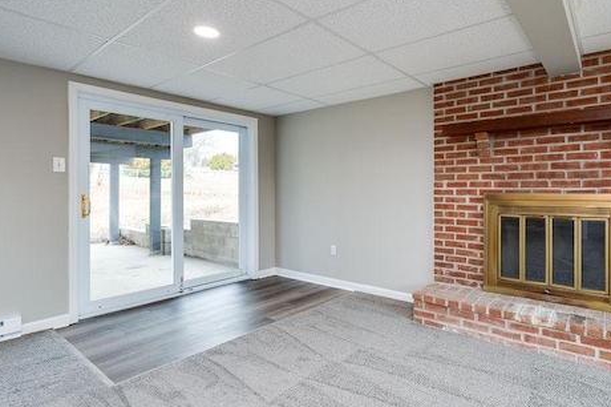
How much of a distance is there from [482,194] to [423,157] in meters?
0.74

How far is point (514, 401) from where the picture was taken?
6.00 feet

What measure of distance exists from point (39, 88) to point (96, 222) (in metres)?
1.25

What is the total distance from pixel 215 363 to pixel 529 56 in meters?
3.29

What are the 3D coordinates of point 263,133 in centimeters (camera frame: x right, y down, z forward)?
(-54, -98, 489)

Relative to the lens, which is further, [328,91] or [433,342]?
[328,91]

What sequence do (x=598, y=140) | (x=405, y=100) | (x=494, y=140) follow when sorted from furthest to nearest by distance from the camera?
(x=405, y=100) > (x=494, y=140) > (x=598, y=140)

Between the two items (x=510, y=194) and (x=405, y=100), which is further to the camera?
(x=405, y=100)

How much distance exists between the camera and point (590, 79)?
7.86ft

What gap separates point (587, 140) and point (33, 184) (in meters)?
4.57

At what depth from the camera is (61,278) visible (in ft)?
11.2

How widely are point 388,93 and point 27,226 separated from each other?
3534 millimetres

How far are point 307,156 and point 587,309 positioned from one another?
11.1 feet

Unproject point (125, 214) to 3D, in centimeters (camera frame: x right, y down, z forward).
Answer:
(-181, 10, 387)

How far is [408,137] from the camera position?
3571mm

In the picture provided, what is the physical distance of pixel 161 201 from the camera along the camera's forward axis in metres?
4.09

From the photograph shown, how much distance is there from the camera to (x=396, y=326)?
293 centimetres

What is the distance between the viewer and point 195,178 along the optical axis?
4.33 metres

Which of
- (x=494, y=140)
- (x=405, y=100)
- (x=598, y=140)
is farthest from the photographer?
(x=405, y=100)

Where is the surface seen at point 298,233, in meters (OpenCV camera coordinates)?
(-0.06, 0.40, 4.80)

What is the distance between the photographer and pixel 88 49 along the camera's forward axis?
2.82 metres

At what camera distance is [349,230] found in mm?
4165
